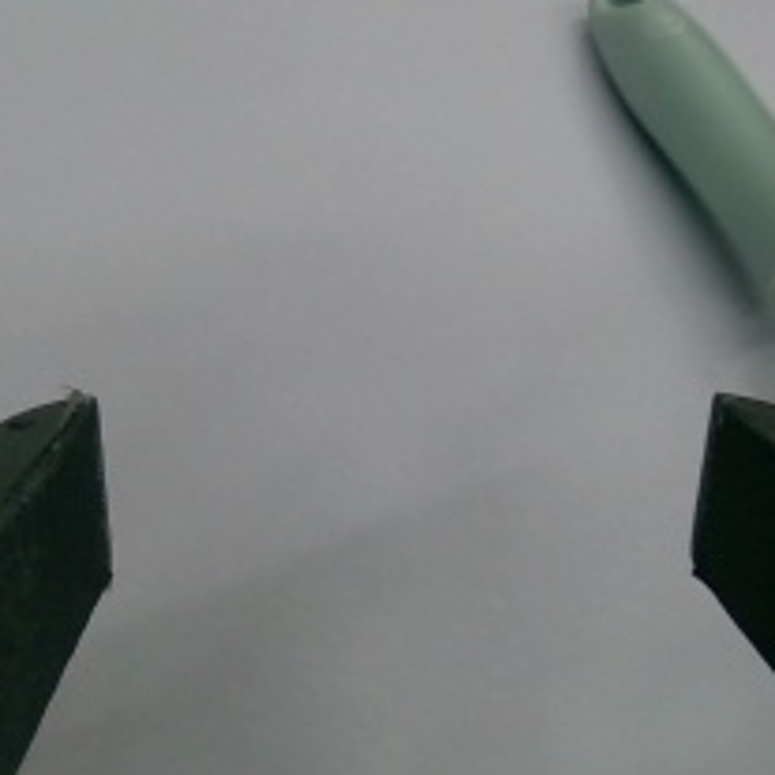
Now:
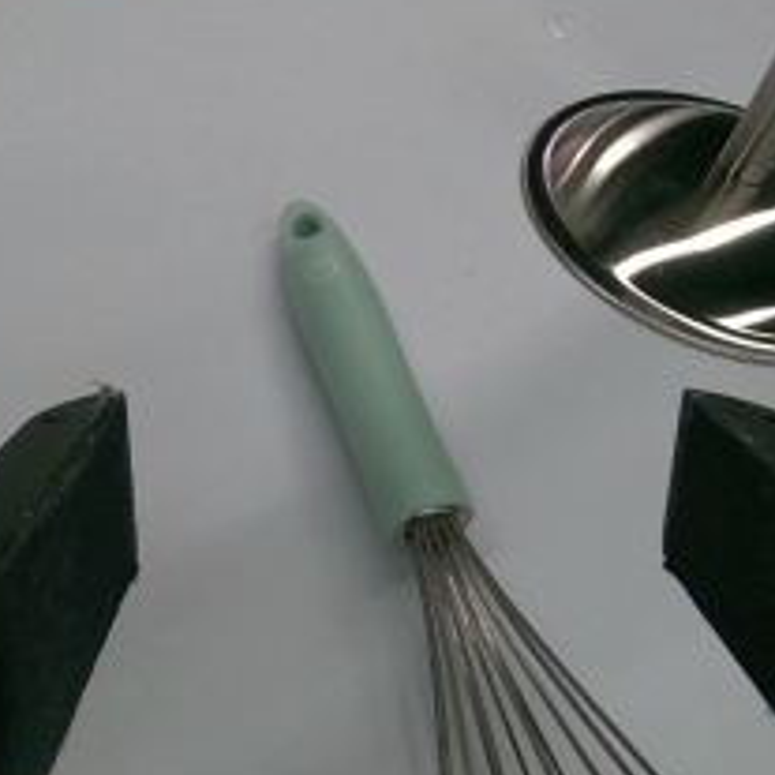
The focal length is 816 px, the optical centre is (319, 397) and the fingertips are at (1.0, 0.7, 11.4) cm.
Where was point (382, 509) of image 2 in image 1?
[755, 261]
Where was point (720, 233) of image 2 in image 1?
out of view
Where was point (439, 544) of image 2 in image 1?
out of view
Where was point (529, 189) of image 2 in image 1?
out of view
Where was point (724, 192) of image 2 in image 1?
out of view
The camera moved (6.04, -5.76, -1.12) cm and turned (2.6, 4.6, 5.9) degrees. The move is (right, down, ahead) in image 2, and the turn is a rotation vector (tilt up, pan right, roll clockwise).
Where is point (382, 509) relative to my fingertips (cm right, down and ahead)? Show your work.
Same point in image 1: (755, 261)
Lens distortion: small
Without the rotation = (755, 261) rotated by (-2.6, -4.6, -5.9) degrees = (658, 264)
Shift in x = 658 − 382 = 276 px
Pixels from centre = 658 − 319 = 339 px
Depth = (focal length × move right − pixels from centre × move ahead) / shift = (816 × 6.04 − 339 × (-1.12)) / 276 = (4928.64 − (-379.68)) / 276 = 5308.32 / 276 = 19.2 cm
Right of the camera = (x − centre x) × depth / focal length = (382 − 319) × 19.2 / 816 = 1.5 cm
Down from the camera = (y − centre y) × depth / focal length = (509 − 397) × 19.2 / 816 = 2.6 cm
Offset = (right, down, depth) − fingertips = (1.5, 2.6, 19.2) − (1.0, 0.7, 11.4) = (0.5, 1.9, 7.8) cm
Between the fingers? no
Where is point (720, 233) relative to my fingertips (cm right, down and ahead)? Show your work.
Same point in image 1: out of view, so can't triangulate
Depth ≈ 27.7 cm
Right of the camera = (x − centre x) × depth / focal length = (720 − 319) × 27.7 / 816 = 13.6 cm
Down from the camera = (y − centre y) × depth / focal length = (233 − 397) × 27.7 / 816 = -5.6 cm
Offset = (right, down, depth) − fingertips = (13.6, -5.6, 27.7) − (1.0, 0.7, 11.4) = (12.6, -6.3, 16.3) cm
Between the fingers? no
